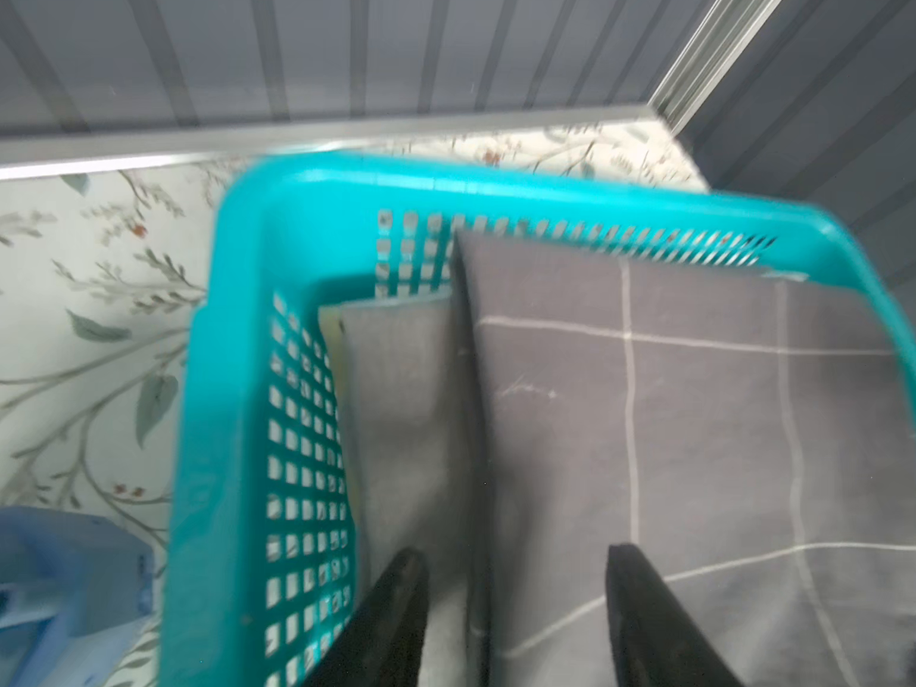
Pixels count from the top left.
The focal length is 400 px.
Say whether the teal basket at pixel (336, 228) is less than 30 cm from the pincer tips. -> yes
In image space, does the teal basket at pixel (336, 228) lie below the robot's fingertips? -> no
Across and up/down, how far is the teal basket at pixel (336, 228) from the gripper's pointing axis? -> left: 7.2 cm / up: 5.1 cm
